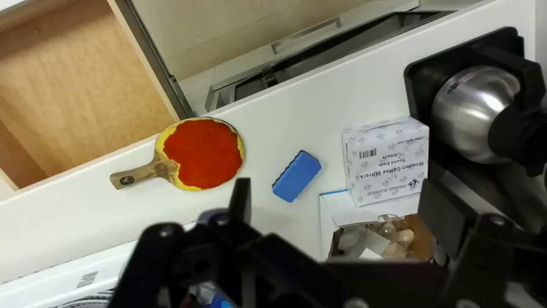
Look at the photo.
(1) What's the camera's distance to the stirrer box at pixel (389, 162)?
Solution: 0.615 m
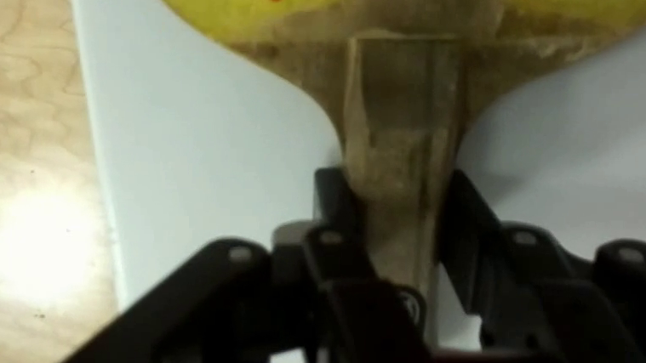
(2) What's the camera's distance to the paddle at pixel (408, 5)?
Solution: 0.137 m
